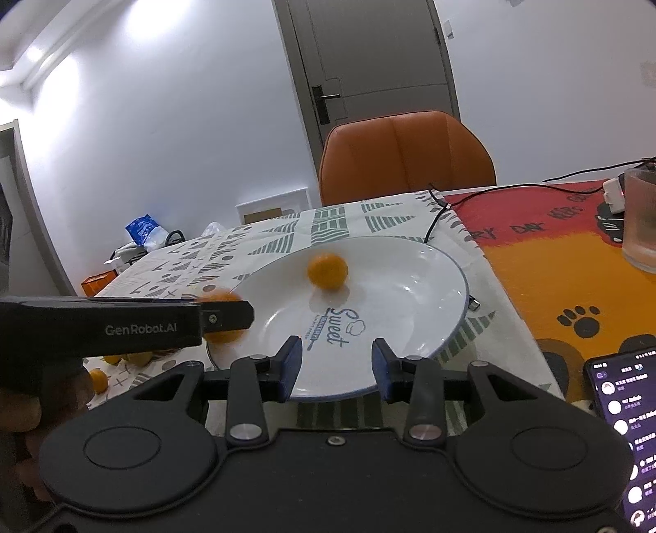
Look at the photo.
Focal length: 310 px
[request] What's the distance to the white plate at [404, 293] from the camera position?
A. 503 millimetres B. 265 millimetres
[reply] B.
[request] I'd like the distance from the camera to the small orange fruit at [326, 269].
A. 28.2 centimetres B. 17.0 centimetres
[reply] A.
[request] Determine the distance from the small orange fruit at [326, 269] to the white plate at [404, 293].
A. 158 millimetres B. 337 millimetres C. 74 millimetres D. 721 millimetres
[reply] C.
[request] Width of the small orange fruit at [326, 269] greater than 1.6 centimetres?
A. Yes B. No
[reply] A.
